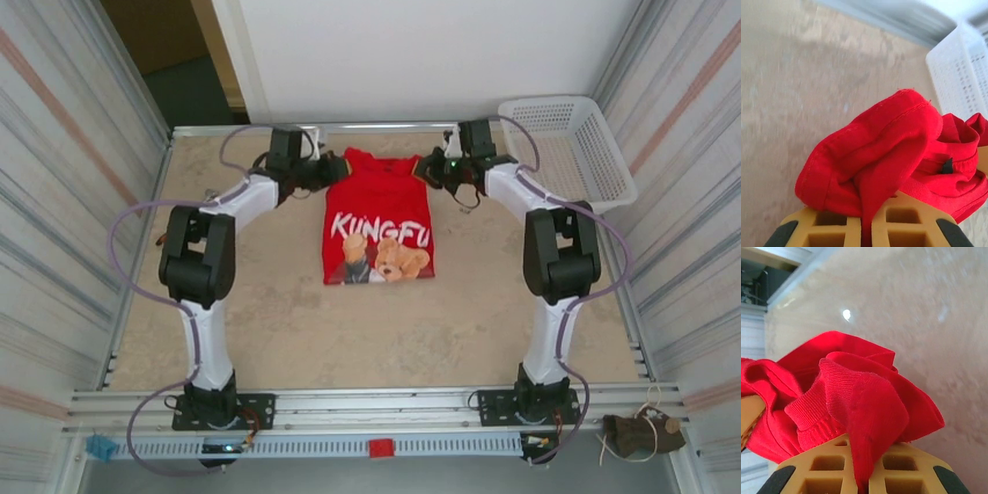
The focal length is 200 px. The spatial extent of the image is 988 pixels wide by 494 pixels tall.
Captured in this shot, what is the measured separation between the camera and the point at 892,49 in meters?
0.405

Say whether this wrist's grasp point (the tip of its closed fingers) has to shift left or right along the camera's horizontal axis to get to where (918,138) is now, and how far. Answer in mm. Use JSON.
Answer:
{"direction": "right", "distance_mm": 18}

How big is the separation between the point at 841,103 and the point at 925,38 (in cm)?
41.9

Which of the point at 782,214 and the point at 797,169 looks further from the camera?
the point at 797,169

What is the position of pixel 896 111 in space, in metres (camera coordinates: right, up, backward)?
(0.011, 0.004, -0.070)

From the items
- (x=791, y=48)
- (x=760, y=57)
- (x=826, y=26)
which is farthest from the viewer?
(x=826, y=26)

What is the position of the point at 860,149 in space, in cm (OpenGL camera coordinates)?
(-0.2, -0.9, -7.2)

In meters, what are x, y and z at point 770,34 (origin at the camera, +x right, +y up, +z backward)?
(-0.104, 0.099, -0.220)

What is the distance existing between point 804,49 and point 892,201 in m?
0.229

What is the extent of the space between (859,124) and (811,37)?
0.753ft

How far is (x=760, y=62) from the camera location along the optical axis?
0.672 ft

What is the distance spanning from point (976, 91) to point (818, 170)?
0.425m

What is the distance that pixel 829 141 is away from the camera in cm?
7.2

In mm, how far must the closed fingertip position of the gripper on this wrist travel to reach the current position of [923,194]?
39

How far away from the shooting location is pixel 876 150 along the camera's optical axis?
0.232 ft

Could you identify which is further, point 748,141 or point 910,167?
point 748,141

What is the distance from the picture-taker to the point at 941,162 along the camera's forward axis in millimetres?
144

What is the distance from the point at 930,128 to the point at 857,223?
0.039 m

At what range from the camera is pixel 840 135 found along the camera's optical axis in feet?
0.237

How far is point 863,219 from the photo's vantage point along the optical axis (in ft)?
0.215

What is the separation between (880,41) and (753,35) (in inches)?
9.31

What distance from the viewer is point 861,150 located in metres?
0.072

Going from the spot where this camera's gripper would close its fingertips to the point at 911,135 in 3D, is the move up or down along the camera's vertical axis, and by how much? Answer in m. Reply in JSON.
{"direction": "up", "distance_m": 0.030}

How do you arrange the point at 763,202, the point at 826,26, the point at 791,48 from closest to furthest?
the point at 763,202 → the point at 791,48 → the point at 826,26

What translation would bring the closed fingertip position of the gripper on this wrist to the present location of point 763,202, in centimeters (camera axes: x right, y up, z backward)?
(-9.1, -3.7, -8.4)

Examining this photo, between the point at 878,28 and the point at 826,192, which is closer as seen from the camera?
the point at 826,192

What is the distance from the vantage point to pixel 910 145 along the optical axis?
0.070 metres
